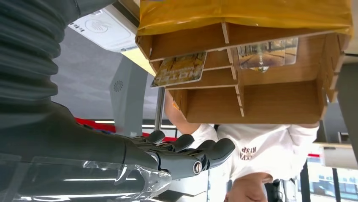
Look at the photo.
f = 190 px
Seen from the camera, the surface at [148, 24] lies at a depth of 0.193 meters.
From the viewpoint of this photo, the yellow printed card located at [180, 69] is 0.183 meters away.
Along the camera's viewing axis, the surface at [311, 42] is 0.201 meters out.
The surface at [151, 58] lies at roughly 0.222 meters from the camera.
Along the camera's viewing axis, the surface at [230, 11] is 0.153 meters out.
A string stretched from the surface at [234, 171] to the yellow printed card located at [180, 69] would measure 0.784 meters.
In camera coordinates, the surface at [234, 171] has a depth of 0.839 meters.
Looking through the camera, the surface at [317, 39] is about 0.199 meters away.
